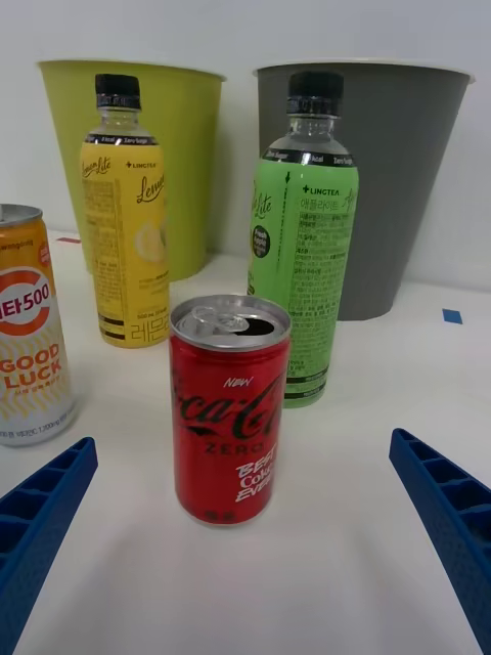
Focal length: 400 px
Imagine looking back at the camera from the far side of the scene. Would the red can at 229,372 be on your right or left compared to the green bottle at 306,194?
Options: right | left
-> right
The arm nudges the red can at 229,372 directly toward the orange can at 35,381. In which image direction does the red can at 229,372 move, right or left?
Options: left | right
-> left
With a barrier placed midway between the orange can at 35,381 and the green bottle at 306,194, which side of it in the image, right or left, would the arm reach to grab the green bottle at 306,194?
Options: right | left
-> right
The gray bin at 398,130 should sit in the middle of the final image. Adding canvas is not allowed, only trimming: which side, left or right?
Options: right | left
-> left
